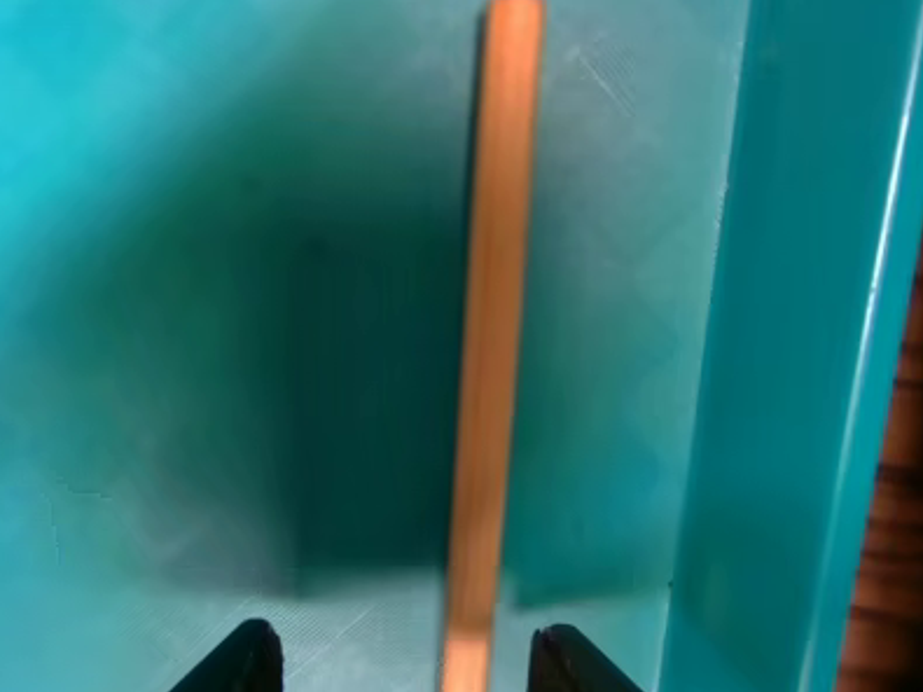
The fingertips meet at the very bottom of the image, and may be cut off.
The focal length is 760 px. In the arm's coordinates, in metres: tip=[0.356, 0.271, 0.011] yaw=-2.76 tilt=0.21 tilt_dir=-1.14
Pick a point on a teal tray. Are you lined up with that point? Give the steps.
Teal tray: at (66, 192)
Where the gripper would land: (404, 614)
Gap right in the image ≈ -0.044 m
Gap up in the image ≈ 0.057 m
Image right, in the arm's axes = (cos(yaw), sin(yaw)) = (cos(-2.76), sin(-2.76)) = (-0.928, -0.372)
Image up, in the arm's axes = (-sin(yaw), cos(yaw)) = (0.372, -0.928)
Move = gap right × image right + gap up × image up = -0.044 × (-0.928, -0.372) + 0.057 × (0.372, -0.928) = (0.062, -0.037) m
Goal = tip + move = (0.356, 0.271) + (0.062, -0.037) = (0.418, 0.234) m
Distance to move = √(0.062² + (-0.037)²) = 0.072 m
Lined up (within 0.02 m)? 0.072 ≥ 0.02, so no
